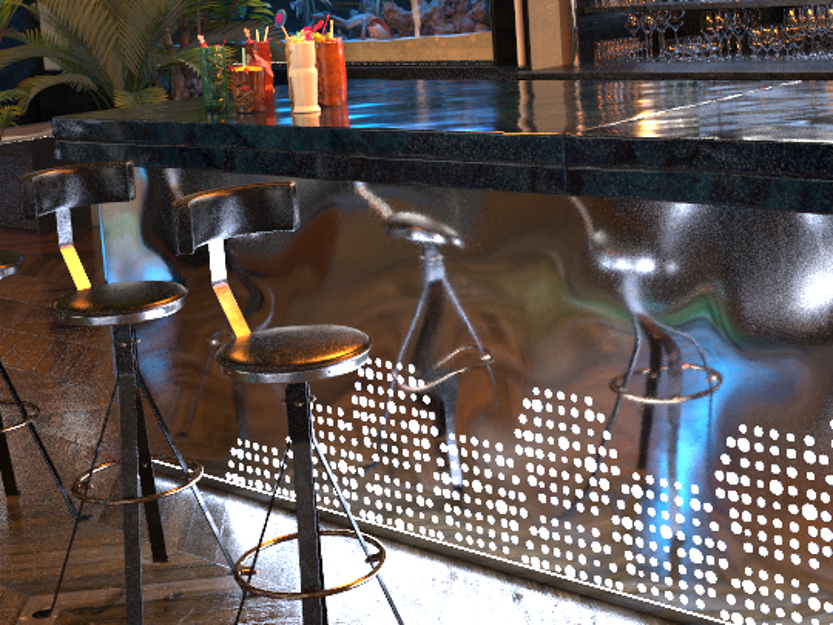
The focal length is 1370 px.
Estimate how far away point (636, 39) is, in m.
6.488
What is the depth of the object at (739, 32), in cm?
625.5
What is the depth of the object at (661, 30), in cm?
672.2
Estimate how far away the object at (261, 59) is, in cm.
433.1
